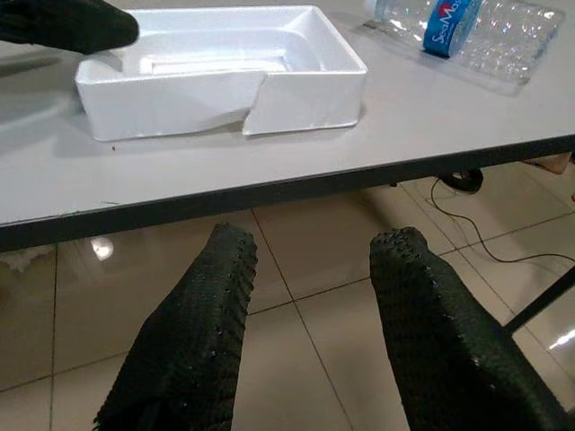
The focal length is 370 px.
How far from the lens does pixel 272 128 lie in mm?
207

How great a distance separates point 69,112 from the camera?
202mm

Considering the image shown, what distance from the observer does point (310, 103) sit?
0.207 metres

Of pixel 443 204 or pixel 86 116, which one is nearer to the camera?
pixel 86 116

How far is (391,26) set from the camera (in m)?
0.324

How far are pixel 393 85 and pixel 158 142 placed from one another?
0.553ft

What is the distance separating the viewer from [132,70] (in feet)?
0.752

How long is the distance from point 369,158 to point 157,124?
0.380 feet

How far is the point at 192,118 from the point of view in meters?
0.199

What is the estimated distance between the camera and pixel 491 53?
293 mm

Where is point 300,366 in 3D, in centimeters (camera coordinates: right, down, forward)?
(3.1, 35.1, 82.2)

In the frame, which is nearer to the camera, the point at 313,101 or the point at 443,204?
the point at 313,101

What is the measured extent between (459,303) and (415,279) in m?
0.011

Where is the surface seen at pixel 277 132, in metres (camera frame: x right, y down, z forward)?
(-0.006, -0.045, 0.210)

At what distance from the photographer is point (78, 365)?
78.5cm

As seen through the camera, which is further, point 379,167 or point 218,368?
point 379,167

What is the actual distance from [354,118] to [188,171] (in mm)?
105
